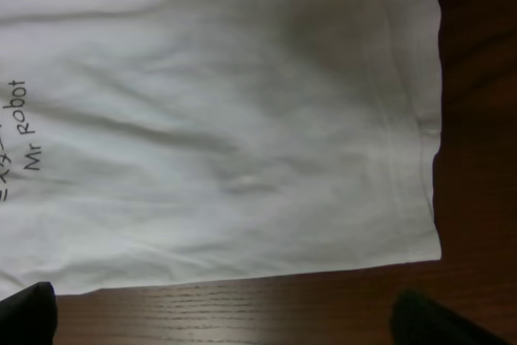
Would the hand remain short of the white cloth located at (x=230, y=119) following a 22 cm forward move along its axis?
No.
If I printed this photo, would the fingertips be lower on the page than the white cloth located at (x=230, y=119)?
Yes.
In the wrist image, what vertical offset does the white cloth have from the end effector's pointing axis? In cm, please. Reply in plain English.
Move 1.4 cm up.
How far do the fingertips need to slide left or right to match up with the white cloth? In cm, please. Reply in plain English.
I'd say 0.4 cm to the right.
